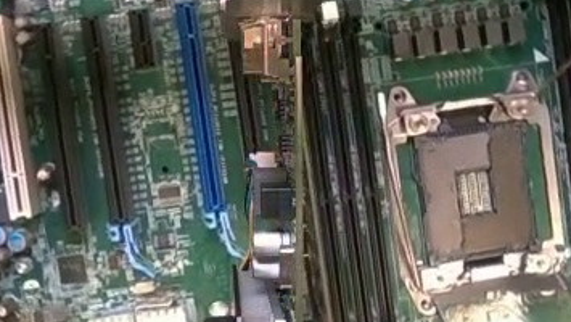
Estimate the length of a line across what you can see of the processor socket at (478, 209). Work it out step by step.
Physical size ≈ 8.0 cm
Edges: (463, 101), (488, 281)
Apparent size = sqrt((488 - 463)^2 + (281 - 101)^2) = 182 px
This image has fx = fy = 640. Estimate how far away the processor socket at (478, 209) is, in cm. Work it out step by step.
Distance = focal length * physical size / apparent size = 640 * 8.0 / 182 = 28.1 cm
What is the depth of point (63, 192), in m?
0.274
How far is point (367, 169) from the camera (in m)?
0.277
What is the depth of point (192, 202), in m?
0.281
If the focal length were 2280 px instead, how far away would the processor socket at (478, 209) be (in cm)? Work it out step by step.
Distance = focal length * physical size / apparent size = 2280 * 8.0 / 182 = 100.2 cm
